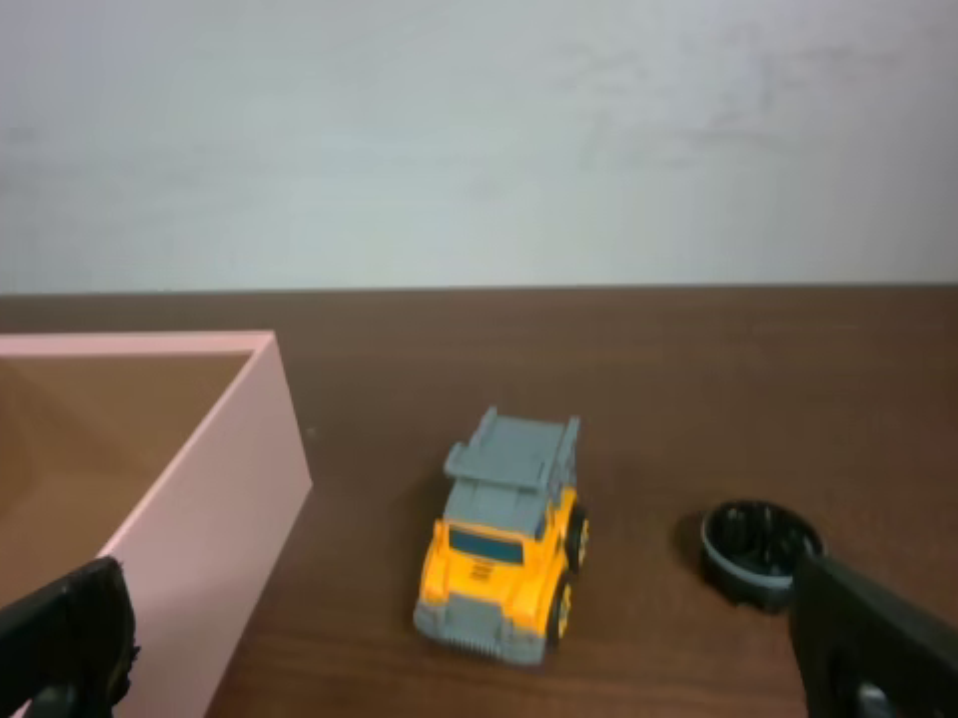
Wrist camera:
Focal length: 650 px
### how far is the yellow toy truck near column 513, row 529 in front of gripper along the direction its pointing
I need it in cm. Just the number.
13.6

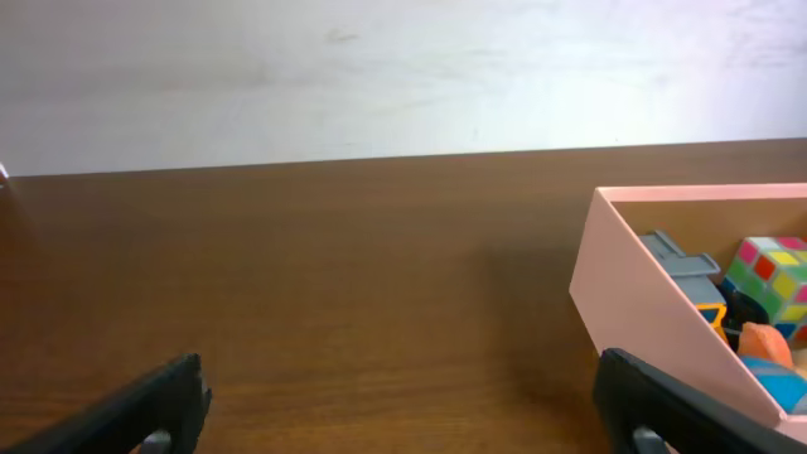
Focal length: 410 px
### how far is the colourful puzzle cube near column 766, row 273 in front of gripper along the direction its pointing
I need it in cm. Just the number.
18.6

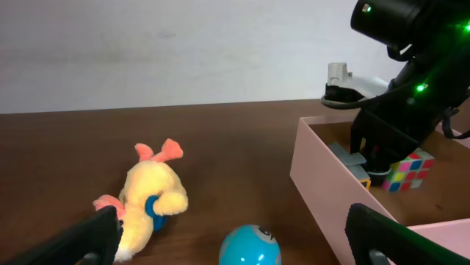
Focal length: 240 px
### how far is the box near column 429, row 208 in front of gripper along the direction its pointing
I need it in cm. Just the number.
17.7

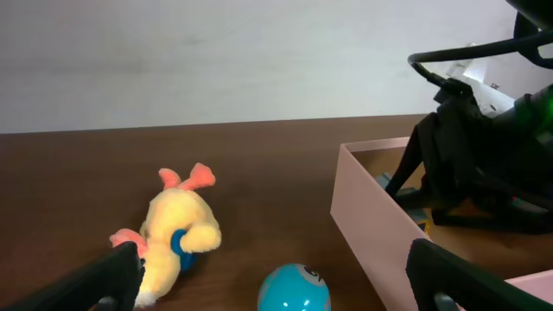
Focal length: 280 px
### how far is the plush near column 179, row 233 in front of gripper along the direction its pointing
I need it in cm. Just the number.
13.5

